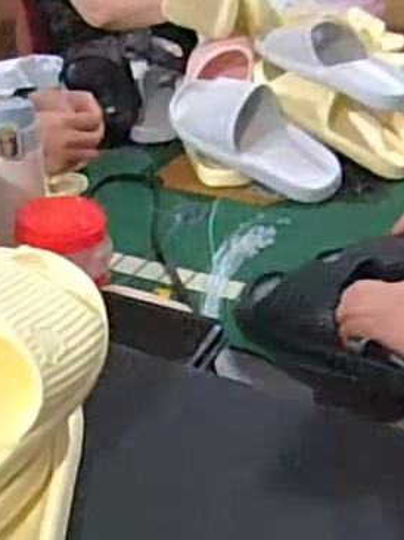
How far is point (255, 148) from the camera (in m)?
1.201
